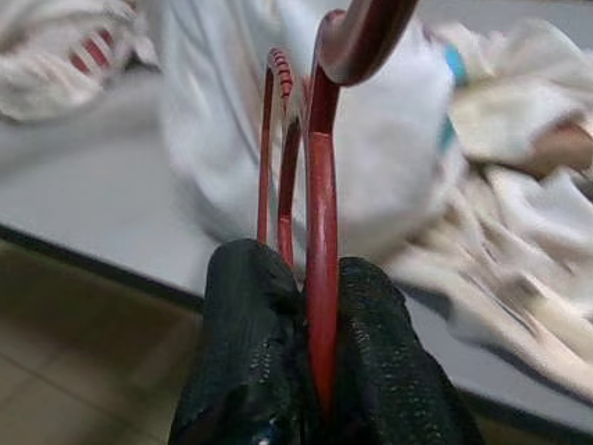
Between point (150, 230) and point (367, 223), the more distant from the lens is point (150, 230).
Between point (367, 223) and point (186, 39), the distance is 13.4 centimetres.
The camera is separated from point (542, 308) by 26.0 centimetres.
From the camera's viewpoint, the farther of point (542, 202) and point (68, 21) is point (68, 21).
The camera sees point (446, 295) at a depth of 26.6 centimetres.
